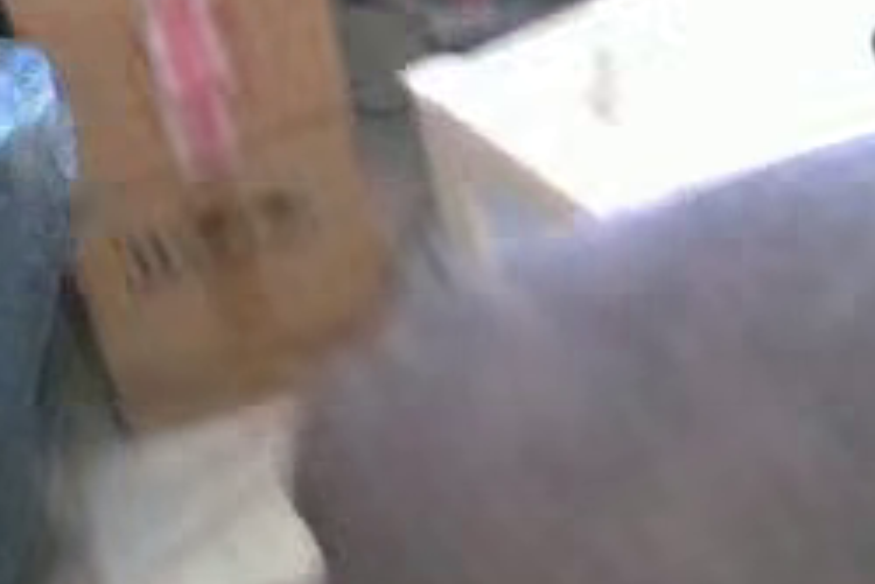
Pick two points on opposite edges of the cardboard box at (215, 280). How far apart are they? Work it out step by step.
Actual size ≈ 23.7 cm
Edge pixels: (93, 316), (379, 234)
Size in pixels = sqrt((379 - 93)^2 + (316 - 234)^2) = 298 px
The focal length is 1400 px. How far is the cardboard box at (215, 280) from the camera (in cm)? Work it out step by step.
Depth = focal length * actual size / size in pixels = 1400 * 23.7 / 298 = 111.3 cm
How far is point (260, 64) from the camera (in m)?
1.047
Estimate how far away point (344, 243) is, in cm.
113.4
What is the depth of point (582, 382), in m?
0.360
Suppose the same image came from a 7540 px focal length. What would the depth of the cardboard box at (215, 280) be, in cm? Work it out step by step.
Depth = focal length * actual size / size in pixels = 7540 * 23.7 / 298 = 599.7 cm
